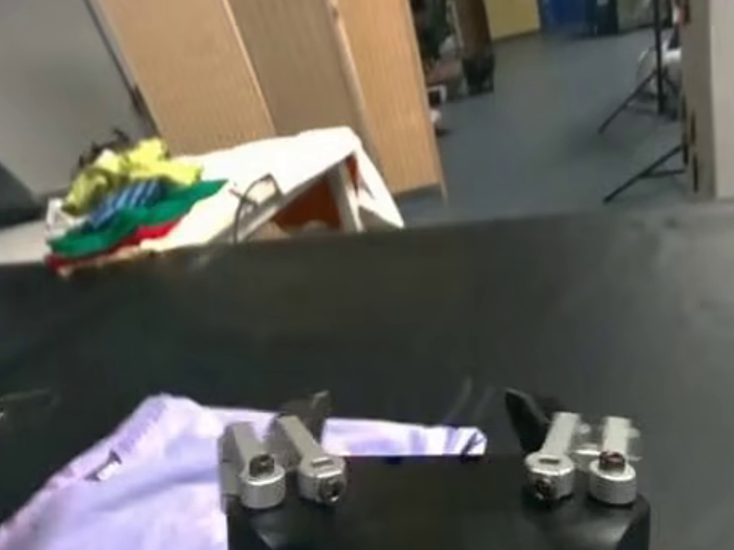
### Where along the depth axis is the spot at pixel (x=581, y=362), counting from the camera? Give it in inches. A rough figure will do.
The camera is 10 inches from the spot at pixel (x=581, y=362).

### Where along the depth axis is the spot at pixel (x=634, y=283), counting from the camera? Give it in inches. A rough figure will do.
The camera is 11 inches from the spot at pixel (x=634, y=283).

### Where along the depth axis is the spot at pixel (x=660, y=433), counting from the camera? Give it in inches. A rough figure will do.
The camera is 8 inches from the spot at pixel (x=660, y=433).

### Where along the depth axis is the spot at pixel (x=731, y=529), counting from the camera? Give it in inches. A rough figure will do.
The camera is 7 inches from the spot at pixel (x=731, y=529).

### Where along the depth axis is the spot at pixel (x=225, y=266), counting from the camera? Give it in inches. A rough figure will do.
The camera is 17 inches from the spot at pixel (x=225, y=266).

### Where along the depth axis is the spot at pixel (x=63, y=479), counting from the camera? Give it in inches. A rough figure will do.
The camera is 11 inches from the spot at pixel (x=63, y=479).

